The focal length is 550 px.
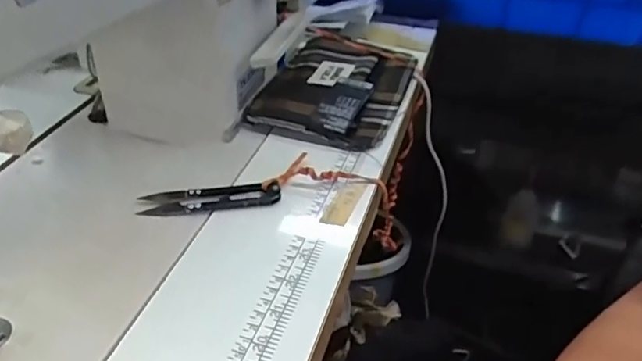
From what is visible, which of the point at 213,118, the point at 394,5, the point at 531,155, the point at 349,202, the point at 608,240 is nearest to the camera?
the point at 349,202

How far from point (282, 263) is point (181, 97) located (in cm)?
18.3

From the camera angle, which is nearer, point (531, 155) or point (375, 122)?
point (375, 122)

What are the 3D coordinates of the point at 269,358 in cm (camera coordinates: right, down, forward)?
(-2.9, 9.9, 30.9)

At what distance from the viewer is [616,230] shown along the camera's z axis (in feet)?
3.587

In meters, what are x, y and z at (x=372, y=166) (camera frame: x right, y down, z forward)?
(0.042, -0.012, 0.450)

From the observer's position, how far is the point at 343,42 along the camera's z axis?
60.2cm

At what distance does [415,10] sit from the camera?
0.703 metres

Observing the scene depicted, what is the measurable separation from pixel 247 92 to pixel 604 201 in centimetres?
104.4

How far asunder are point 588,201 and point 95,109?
1116 mm

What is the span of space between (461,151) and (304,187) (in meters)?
0.963

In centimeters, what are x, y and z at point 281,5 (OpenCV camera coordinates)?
(-4.0, -17.5, 55.4)

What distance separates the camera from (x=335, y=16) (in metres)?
0.653

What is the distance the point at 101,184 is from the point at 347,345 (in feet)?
0.878

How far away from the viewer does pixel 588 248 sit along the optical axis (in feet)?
3.551

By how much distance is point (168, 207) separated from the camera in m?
0.401

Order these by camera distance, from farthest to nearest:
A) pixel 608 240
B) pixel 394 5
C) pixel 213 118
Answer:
pixel 608 240 > pixel 394 5 > pixel 213 118

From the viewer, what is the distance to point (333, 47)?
1.958 ft

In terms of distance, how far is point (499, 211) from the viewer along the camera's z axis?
1.213 metres

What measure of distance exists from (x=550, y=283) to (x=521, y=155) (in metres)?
0.394

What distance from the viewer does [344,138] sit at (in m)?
0.474

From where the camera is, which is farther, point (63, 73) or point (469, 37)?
point (469, 37)

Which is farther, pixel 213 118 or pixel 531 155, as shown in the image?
pixel 531 155
